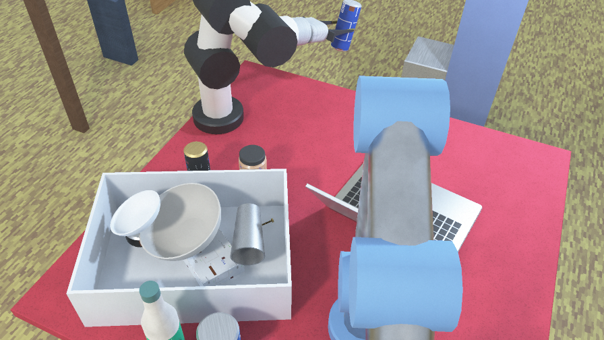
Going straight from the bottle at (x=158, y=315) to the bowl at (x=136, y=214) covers 321 millimetres.
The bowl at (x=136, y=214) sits 1106 millimetres from the camera.
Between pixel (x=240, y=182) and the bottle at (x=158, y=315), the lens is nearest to the bottle at (x=158, y=315).
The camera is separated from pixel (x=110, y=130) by 2810 millimetres.
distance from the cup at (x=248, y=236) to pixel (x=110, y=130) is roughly 2021 millimetres
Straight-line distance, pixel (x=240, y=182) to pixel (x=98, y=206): 302 millimetres.
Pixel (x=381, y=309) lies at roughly 559 millimetres from the camera.
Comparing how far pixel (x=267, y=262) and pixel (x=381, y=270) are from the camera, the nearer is pixel (x=381, y=270).
